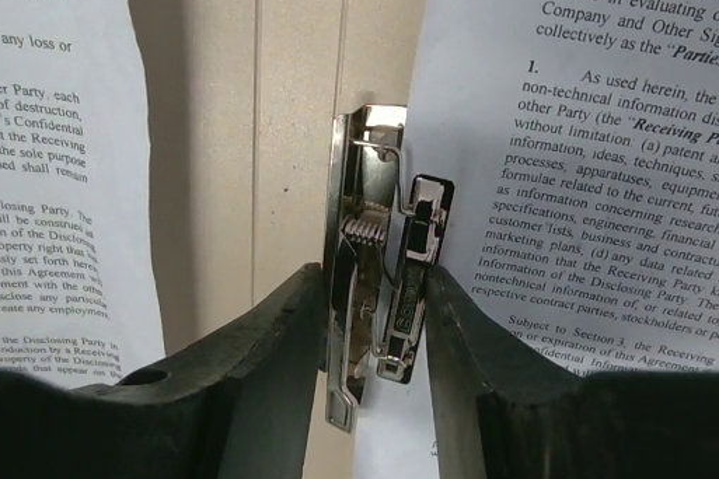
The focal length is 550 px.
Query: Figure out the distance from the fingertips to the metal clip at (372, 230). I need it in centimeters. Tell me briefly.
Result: The gap is 1.7 centimeters.
